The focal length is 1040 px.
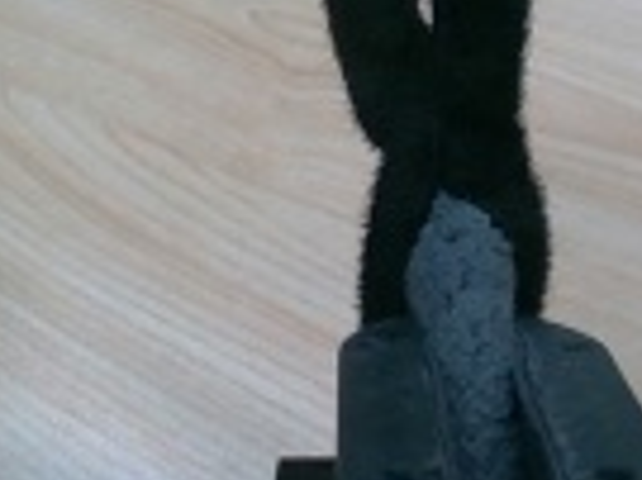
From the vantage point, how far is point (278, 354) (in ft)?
0.629

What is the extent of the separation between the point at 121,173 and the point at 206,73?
3.5 centimetres

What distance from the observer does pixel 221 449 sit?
0.587 ft

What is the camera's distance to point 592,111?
221mm

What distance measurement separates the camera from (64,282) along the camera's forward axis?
21.2 cm

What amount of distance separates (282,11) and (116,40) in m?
0.042

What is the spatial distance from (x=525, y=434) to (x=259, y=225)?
0.131 m

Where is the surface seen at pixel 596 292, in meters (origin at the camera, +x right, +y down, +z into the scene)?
(0.051, 0.010, 0.190)

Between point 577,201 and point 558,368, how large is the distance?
11.8 centimetres

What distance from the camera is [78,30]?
0.268 metres

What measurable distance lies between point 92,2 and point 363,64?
7.55 inches

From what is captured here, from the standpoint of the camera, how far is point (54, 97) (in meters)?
0.252

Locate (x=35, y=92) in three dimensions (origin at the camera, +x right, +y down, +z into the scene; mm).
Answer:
(-68, -35, 254)

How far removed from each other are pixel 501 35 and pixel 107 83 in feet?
0.561

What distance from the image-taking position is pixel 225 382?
189 mm

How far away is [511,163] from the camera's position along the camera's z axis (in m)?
0.105

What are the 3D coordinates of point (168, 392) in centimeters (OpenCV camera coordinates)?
(-2.8, 2.8, 18.9)

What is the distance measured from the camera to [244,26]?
0.259 m
